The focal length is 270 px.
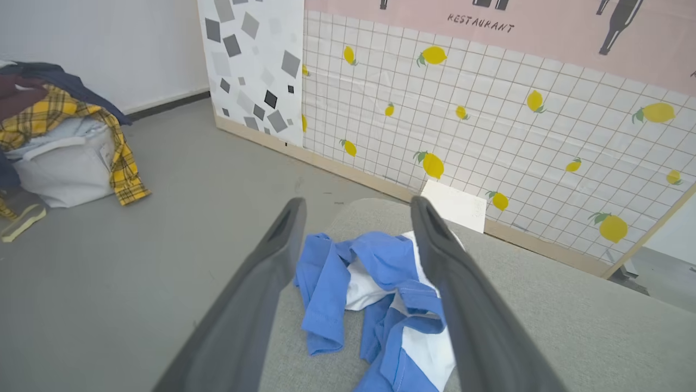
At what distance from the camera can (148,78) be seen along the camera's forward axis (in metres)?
1.33

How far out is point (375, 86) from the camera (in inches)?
35.72

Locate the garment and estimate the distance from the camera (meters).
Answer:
(381,283), 0.304 meters

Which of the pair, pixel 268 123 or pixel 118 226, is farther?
pixel 268 123

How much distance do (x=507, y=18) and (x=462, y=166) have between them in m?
0.44

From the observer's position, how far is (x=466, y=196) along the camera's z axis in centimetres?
94.3

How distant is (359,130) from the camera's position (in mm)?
1018

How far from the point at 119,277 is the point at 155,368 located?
0.992 feet

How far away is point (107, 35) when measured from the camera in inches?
43.90

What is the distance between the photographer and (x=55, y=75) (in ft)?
2.54

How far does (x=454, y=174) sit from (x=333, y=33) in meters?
0.64

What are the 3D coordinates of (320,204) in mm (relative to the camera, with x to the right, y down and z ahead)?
(-104, 71, 1025)

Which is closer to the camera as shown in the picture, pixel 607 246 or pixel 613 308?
pixel 613 308

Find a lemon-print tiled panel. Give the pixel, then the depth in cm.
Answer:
(489, 136), 82.9 cm

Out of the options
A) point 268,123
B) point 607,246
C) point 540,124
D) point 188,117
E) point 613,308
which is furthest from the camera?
point 188,117

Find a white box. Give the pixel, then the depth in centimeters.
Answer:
[455,206], 89.0 centimeters

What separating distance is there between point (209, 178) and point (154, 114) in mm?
746

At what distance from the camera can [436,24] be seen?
742mm

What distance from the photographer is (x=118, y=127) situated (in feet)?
2.82

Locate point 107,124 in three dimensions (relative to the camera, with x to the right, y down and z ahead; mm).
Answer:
(-795, -206, 848)
